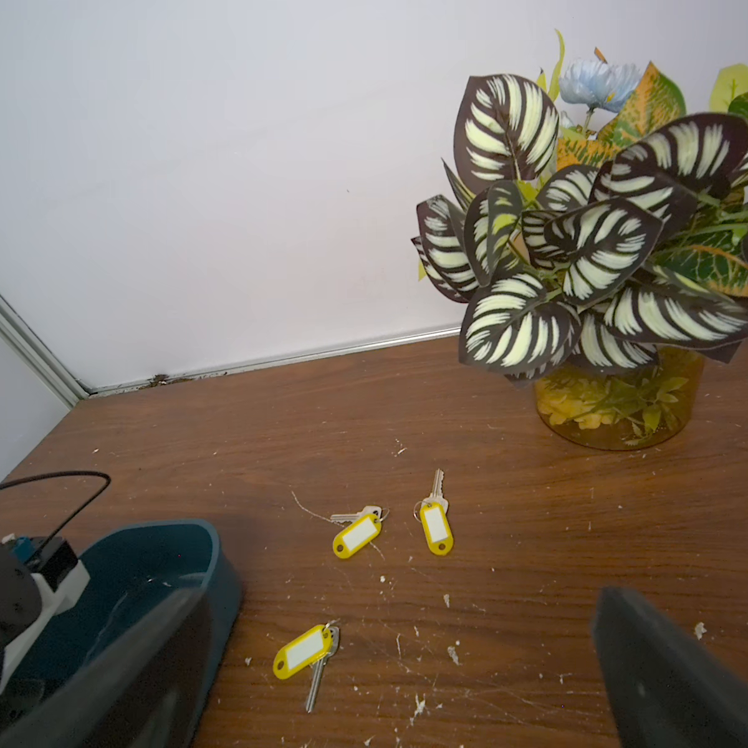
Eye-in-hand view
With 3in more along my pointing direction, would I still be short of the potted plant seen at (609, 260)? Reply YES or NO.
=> YES
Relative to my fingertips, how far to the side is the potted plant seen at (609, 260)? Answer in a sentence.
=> The lateral offset of the potted plant seen at (609, 260) from the gripper fingertips is 3.9in to the right.
